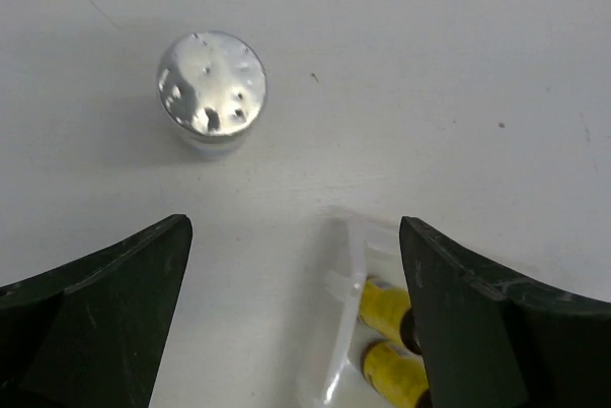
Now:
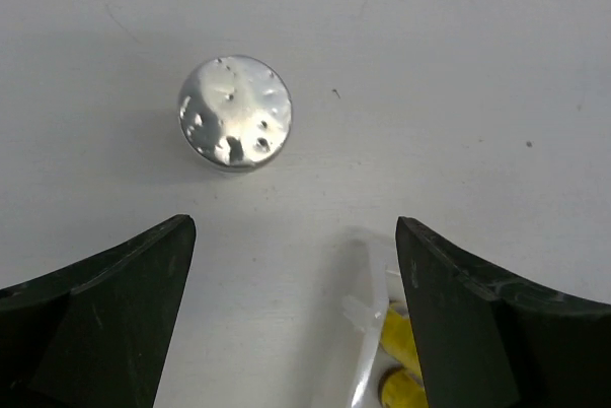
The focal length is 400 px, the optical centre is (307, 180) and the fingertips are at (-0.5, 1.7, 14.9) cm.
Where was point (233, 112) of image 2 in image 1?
[210, 85]
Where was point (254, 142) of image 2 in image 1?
[231, 113]
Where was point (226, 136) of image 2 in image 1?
[204, 107]
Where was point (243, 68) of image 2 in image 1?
[219, 43]
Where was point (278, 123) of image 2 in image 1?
[253, 95]
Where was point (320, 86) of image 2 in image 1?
[299, 71]
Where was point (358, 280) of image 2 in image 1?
[339, 257]
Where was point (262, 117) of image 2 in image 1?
[238, 89]
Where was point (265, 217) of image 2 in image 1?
[248, 198]
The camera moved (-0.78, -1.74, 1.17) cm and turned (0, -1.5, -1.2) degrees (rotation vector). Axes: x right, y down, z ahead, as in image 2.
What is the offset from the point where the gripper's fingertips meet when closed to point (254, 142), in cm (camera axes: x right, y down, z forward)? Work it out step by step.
Same point in image 1: (231, 113)
Lens distortion: small
Without the rotation = (231, 113) rotated by (0, 1.5, 1.2) degrees = (243, 112)
Parallax in y = 112 - 142 = -30 px
Pixels from centre = 112 - 180 = -68 px
Depth = (focal length × move down - pixels from centre × move ahead) / parallax = (400 × (-1.74) - (-68) × 1.17) / (-30) = (-696 - (-79.56)) / (-30) = -616.44 / (-30) = 20.5 cm
Right of the camera = (x - centre x) × depth / focal length = (254 - 307) × 20.5 / 400 = -2.7 cm
Down from the camera = (y - centre y) × depth / focal length = (142 - 180) × 20.5 / 400 = -1.9 cm
From the fingertips = (right, down, depth) - fingertips = (-2.7, -1.9, 20.5) - (-0.5, 1.7, 14.9) = (-2.2, -3.6, 5.6) cm
Between the fingers? no
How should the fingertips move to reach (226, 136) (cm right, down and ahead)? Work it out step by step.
Same point in image 1: (204, 107)
Lens distortion: small
Without the rotation = (204, 107) rotated by (0, 1.5, 1.2) degrees = (217, 105)
Parallax in y = 105 - 136 = -31 px
Pixels from centre = 105 - 180 = -75 px
Depth = (focal length × move down - pixels from centre × move ahead) / parallax = (400 × (-1.74) - (-75) × 1.17) / (-31) = (-696 - (-87.75)) / (-31) = -608.25 / (-31) = 19.6 cm
Right of the camera = (x - centre x) × depth / focal length = (226 - 307) × 19.6 / 400 = -4.0 cm
Down from the camera = (y - centre y) × depth / focal length = (136 - 180) × 19.6 / 400 = -2.2 cm
From the fingertips = (right, down, depth) - fingertips = (-4.0, -2.2, 19.6) - (-0.5, 1.7, 14.9) = (-3.5, -3.9, 4.7) cm
Between the fingers? no
